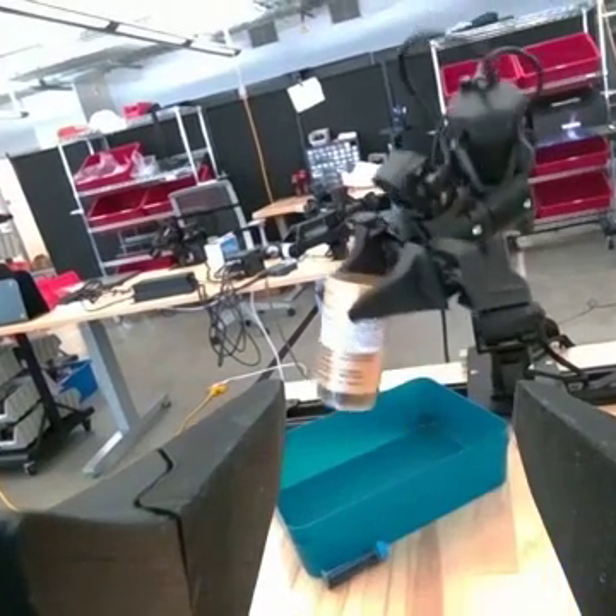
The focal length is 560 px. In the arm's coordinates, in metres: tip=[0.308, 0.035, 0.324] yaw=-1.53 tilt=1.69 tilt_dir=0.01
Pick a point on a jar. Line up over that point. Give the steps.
Jar: at (353, 356)
Spot straight below the gripper: below the image
Error right in the image: about -0.031 m
Error up in the image: about 0.356 m
Image right, in the arm's axes = (cos(yaw), sin(yaw)) = (cos(-1.53), sin(-1.53)) = (0.041, -0.999)
Image up, in the arm's axes = (-sin(yaw), cos(yaw)) = (0.999, 0.041)
Move = error right * image right + error up * image up = -0.031 * (0.041, -0.999) + 0.356 * (0.999, 0.041) = (0.354, 0.046) m
Goal = tip + move = (0.308, 0.035) + (0.354, 0.046) = (0.662, 0.081) m
Length of the move = sqrt(0.354^2 + 0.046^2) = 0.357 m
Already lined up (within 0.02 m)? 0.357 >= 0.02, so no
